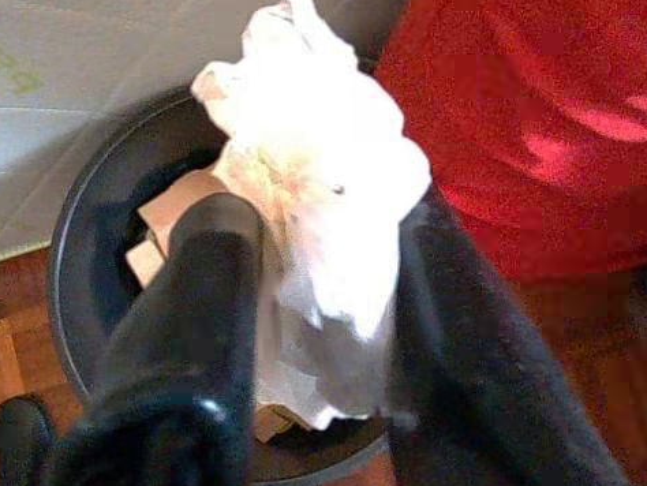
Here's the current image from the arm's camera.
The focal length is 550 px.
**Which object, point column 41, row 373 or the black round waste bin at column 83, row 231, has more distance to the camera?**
point column 41, row 373

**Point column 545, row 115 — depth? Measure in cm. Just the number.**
25.5

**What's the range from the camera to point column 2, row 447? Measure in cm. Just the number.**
60.8

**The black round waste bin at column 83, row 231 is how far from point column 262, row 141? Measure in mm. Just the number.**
354

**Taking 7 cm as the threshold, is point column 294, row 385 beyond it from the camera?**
yep

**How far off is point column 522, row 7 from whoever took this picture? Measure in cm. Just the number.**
20.4

